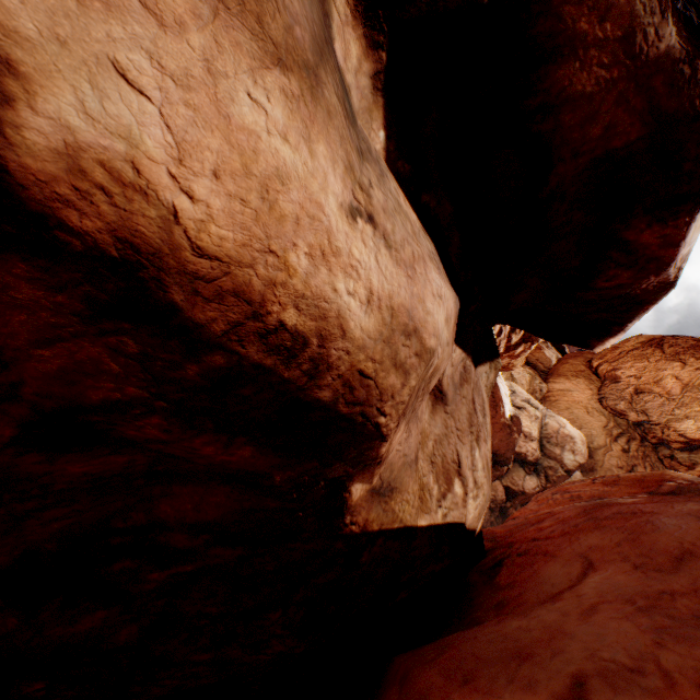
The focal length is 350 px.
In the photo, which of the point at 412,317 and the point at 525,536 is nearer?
the point at 412,317

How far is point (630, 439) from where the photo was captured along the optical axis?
35.1 m

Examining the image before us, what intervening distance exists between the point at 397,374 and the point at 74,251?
4.94ft

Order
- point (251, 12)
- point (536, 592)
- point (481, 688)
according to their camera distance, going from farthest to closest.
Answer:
point (536, 592) > point (481, 688) > point (251, 12)

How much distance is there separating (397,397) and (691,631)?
206 centimetres

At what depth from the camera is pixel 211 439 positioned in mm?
1677

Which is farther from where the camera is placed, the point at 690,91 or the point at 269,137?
the point at 690,91

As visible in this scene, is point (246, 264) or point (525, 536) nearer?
point (246, 264)

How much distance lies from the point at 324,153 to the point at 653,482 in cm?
1314

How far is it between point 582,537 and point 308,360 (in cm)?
483

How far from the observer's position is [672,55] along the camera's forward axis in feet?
8.07

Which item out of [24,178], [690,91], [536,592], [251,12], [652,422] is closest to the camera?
[24,178]

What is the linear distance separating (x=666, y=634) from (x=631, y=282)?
313cm

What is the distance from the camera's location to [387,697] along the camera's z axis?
227 centimetres

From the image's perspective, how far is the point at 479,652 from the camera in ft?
7.11

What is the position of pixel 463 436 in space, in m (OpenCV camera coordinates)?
(1.43, 1.10, 4.41)

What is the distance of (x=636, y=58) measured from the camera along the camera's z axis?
7.86 ft

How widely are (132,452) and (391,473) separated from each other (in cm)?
194

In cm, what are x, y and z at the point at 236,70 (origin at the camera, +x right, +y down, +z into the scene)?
(-36, -88, 110)

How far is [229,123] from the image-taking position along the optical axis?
1126 millimetres

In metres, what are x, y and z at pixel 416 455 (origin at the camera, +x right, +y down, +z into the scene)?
(0.62, 1.00, 3.30)

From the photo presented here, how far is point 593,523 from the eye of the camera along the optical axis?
476 centimetres

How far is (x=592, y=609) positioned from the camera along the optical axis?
2449 millimetres
